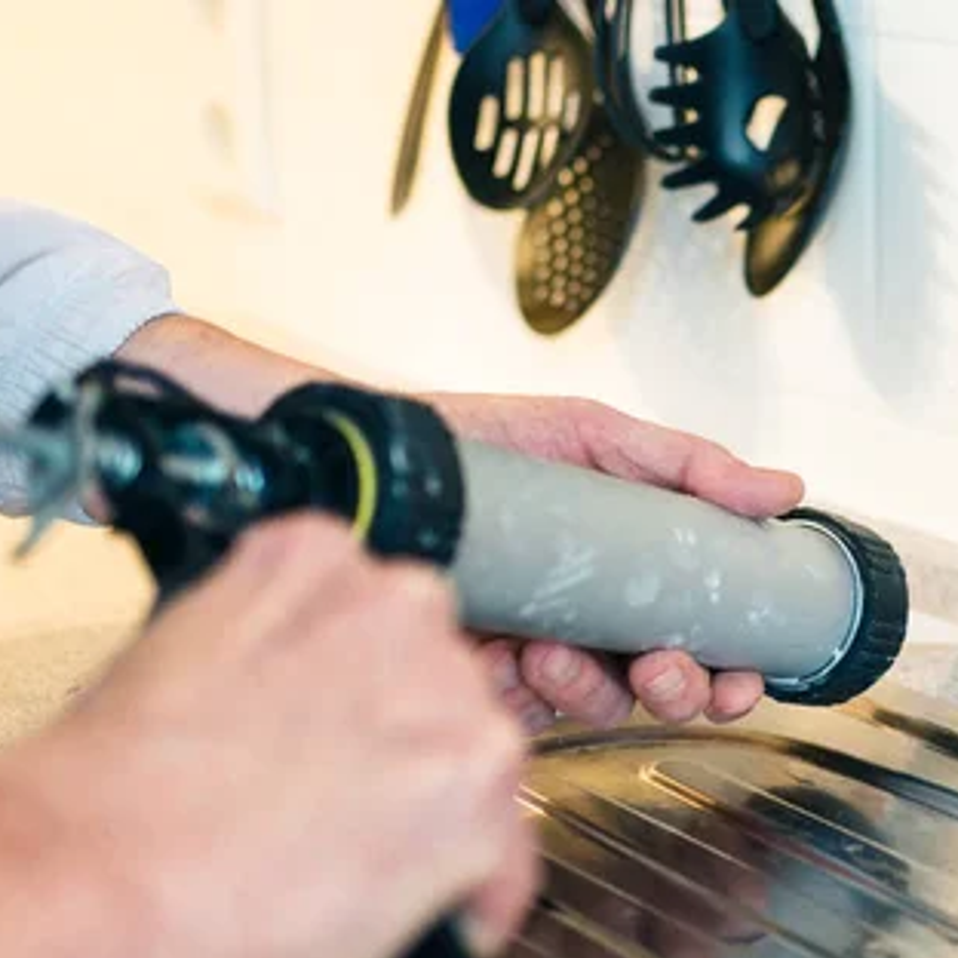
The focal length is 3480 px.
1. Planning a pinch grasp on the silicone tube near x=646, y=569: how wide is it? Round it. Say it as you would aloud.
Six centimetres
2. If I'm looking through this camera, how far away is the hanging kitchen utensil near x=578, y=231? Round it. Say it as you would aloud.
One hundred sixty-three centimetres
3. Could you tell me how far apart the hanging kitchen utensil near x=578, y=231 and the silicone tube near x=646, y=569 really are? Round it. Say it as you would aloud.
Forty-nine centimetres
